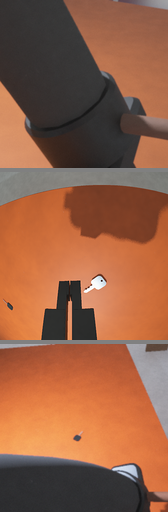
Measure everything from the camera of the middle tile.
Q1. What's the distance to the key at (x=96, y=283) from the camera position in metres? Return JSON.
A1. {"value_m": 0.19}

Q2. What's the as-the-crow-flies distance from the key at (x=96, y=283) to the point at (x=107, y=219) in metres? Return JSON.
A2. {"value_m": 0.12}

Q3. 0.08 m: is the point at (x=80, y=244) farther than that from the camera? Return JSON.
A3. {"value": true}

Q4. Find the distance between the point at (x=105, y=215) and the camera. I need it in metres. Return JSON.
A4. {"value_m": 0.17}

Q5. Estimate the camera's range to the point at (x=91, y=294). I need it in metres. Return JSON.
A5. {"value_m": 0.20}

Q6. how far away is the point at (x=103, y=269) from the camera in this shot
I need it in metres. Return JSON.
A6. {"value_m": 0.18}

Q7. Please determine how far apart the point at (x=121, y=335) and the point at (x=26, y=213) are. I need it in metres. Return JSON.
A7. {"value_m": 0.38}

